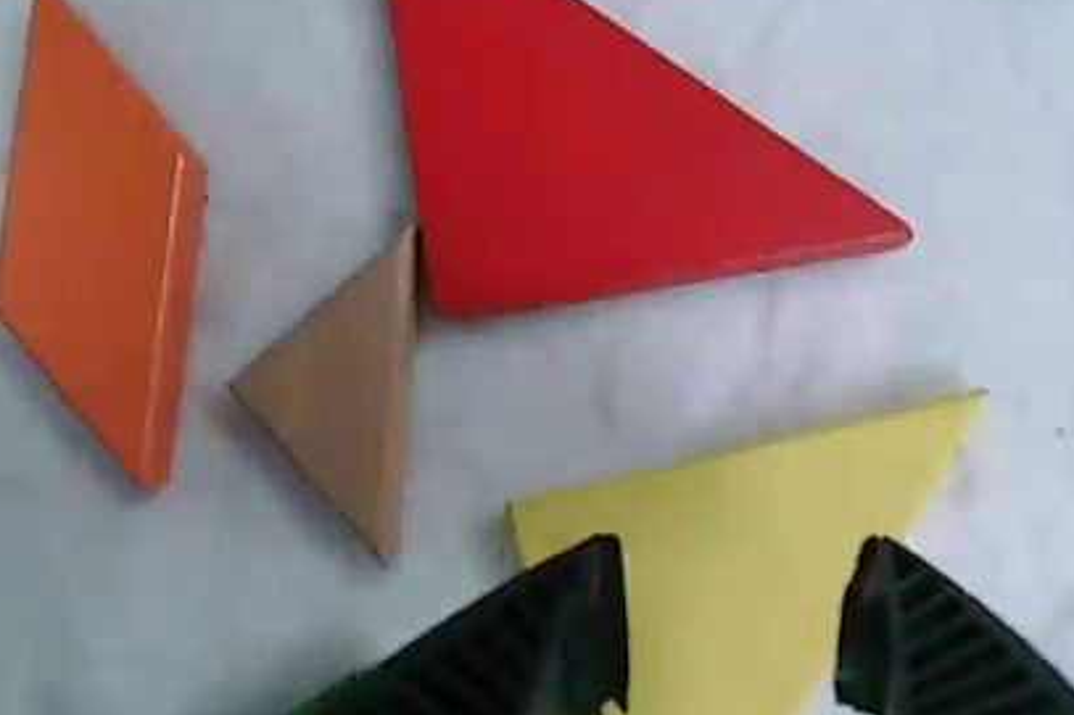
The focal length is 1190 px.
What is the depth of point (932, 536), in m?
0.165
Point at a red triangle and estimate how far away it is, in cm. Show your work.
Location: (581, 172)
Endpoints: (462, 315), (645, 47)
Size in the image = √((645 - 462)² + (315 - 47)²) = 325 px
Physical size ≈ 4.6 cm
Distance from the camera = focal length × physical size / size in the image = 1190 × 4.6 / 325 = 16.8 cm
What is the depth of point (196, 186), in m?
0.164
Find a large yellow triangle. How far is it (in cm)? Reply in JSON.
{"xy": [740, 542], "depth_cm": 15.7}
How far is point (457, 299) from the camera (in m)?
0.164
